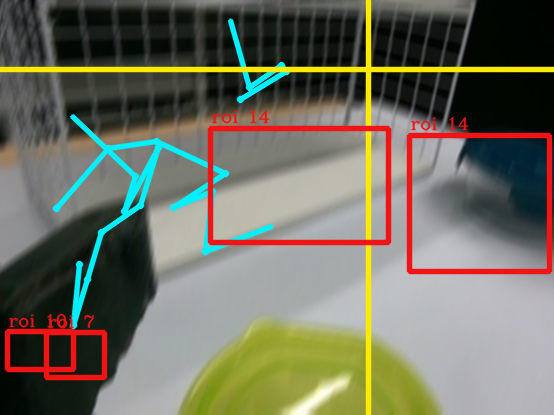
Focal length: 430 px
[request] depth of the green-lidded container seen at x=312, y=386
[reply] I'd estimate 188 millimeters.
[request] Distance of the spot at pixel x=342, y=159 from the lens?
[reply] Close to 509 millimeters.
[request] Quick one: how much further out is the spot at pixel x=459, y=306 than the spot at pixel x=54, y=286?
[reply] I'd say 253 millimeters.
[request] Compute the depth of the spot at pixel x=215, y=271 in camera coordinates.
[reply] That's 340 millimeters.
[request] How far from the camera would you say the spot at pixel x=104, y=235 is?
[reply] Estimated at 77 millimeters.
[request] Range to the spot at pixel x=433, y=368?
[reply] Roughly 267 millimeters from the viewpoint.
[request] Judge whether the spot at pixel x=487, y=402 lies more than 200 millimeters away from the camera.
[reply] yep
